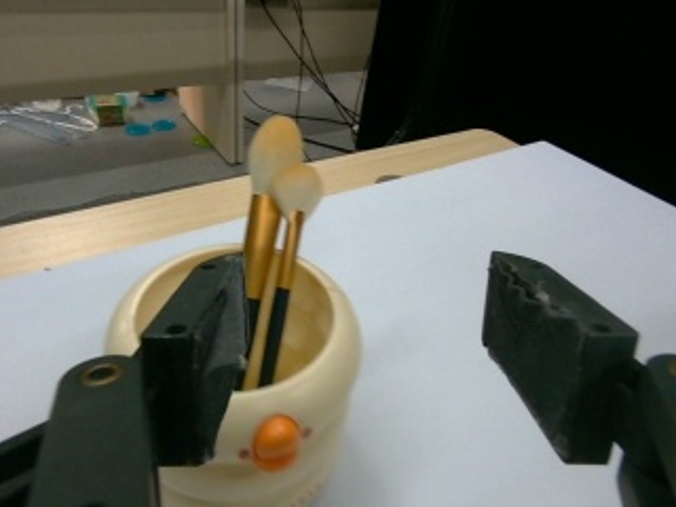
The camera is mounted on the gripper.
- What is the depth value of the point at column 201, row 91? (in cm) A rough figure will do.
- Around 184 centimetres.
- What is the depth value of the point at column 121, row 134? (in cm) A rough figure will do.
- Around 191 centimetres.
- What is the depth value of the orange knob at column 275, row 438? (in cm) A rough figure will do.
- Around 15 centimetres.
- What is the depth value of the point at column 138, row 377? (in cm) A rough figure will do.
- Around 7 centimetres.
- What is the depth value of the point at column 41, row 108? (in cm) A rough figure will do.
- Around 199 centimetres.
